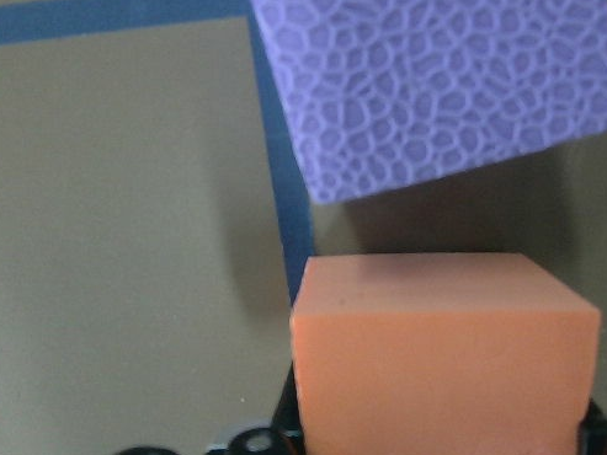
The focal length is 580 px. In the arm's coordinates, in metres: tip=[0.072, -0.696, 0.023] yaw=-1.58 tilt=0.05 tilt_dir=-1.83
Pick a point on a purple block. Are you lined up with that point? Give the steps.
Purple block: at (427, 64)
Spot straight below the gripper: (428, 383)
Error right in the picture ≈ -0.004 m
Error up in the picture ≈ 0.081 m
Picture right, in the arm's axes = (cos(yaw), sin(yaw)) = (cos(-1.58), sin(-1.58)) = (-0.009, -1.000)
Picture up, in the arm's axes = (-sin(yaw), cos(yaw)) = (1.000, -0.009)
Move = error right × picture right + error up × picture up = -0.004 × (-0.009, -1.000) + 0.081 × (1.000, -0.009) = (0.081, 0.003) m
Goal = tip + move = (0.072, -0.696) + (0.081, 0.003) = (0.153, -0.693) m
Distance to move = √(0.081² + 0.003²) = 0.081 m
Lined up (within 0.02 m)? 0.081 ≥ 0.02, so no
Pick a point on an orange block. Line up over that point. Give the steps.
Orange block: at (446, 365)
Spot straight below the gripper: (428, 383)
Error right in the picture ≈ 0.000 m
Error up in the picture ≈ 0.024 m
Picture right, in the arm's axes = (cos(yaw), sin(yaw)) = (cos(-1.58), sin(-1.58)) = (-0.009, -1.000)
Picture up, in the arm's axes = (-sin(yaw), cos(yaw)) = (1.000, -0.009)
Move = error right × picture right + error up × picture up = 0.000 × (-0.009, -1.000) + 0.024 × (1.000, -0.009) = (0.024, 0.000) m
Goal = tip + move = (0.072, -0.696) + (0.024, 0.000) = (0.096, -0.696) m
Distance to move = √(0.024² + 0.000²) = 0.024 m
Lined up already (within 0.02 m)? 0.024 ≥ 0.02, so no
